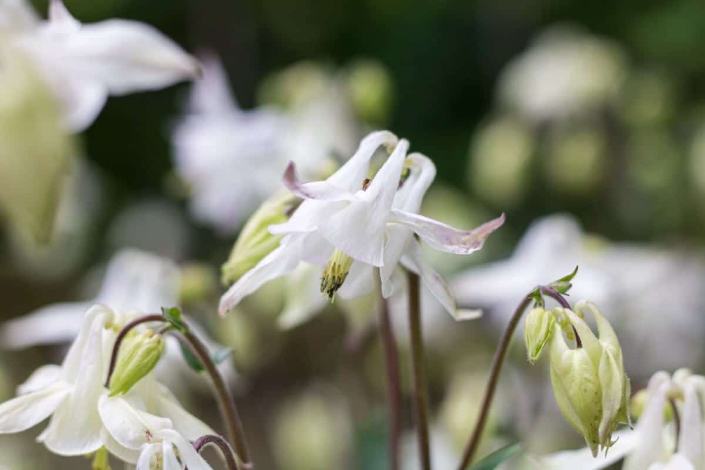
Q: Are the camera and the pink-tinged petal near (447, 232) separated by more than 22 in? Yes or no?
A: no
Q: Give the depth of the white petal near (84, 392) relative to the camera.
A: 10.1 in
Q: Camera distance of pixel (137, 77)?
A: 12.0 in
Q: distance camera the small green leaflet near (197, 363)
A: 11.1 in
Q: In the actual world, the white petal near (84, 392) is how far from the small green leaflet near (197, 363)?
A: 1.3 in
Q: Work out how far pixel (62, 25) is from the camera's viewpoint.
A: 11.9 in
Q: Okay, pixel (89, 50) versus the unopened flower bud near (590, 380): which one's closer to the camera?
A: the unopened flower bud near (590, 380)
